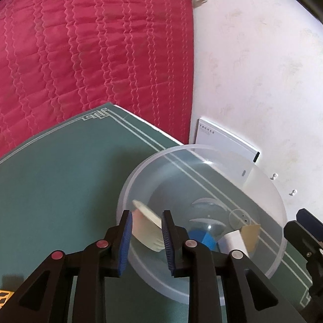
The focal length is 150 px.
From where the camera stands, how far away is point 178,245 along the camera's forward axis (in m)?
0.077

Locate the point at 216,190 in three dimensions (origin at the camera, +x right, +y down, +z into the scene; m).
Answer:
(0.085, 0.043, 0.223)

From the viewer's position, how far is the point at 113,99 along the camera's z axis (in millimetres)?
520

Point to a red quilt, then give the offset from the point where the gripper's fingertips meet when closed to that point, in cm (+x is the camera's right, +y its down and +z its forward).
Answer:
[72,62], offset (-25.7, -37.0, 22.2)

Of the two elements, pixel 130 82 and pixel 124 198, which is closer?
pixel 124 198

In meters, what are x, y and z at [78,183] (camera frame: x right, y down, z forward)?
(-0.138, 0.034, 0.226)

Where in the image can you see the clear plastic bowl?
(196, 146)

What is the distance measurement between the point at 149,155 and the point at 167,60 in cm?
53.5

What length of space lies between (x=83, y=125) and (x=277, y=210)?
46.1 cm

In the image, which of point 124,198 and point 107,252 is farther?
point 124,198

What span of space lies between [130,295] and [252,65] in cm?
80.7

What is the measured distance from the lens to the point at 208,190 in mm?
223

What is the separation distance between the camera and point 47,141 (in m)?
0.320

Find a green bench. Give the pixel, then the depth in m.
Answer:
(47, 198), 0.197 m

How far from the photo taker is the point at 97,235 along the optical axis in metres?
0.164

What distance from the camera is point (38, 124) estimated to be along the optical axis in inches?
14.51

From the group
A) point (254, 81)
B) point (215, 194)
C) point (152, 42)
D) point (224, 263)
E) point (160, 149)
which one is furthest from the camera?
point (254, 81)

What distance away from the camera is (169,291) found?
0.097m

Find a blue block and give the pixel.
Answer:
(204, 240)

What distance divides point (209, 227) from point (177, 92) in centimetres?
69.2

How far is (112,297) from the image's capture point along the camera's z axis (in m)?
0.109

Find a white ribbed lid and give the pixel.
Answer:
(147, 231)
